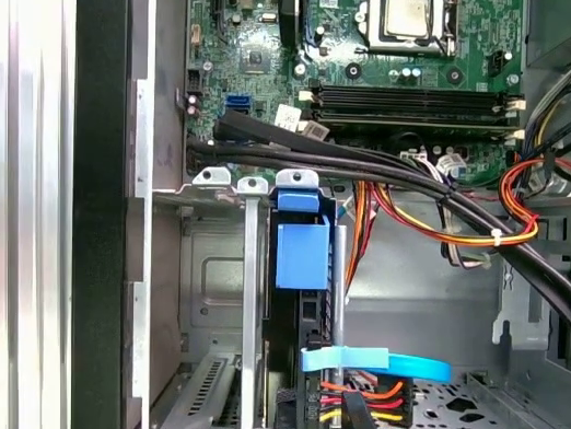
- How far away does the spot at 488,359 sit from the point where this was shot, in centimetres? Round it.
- around 33 centimetres
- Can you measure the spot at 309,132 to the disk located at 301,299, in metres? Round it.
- around 0.11 metres
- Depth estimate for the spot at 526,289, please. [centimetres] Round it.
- around 27 centimetres
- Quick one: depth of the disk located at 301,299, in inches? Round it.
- around 7 inches
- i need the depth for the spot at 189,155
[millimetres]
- around 307 millimetres
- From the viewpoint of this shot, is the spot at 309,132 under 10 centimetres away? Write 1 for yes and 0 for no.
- 0
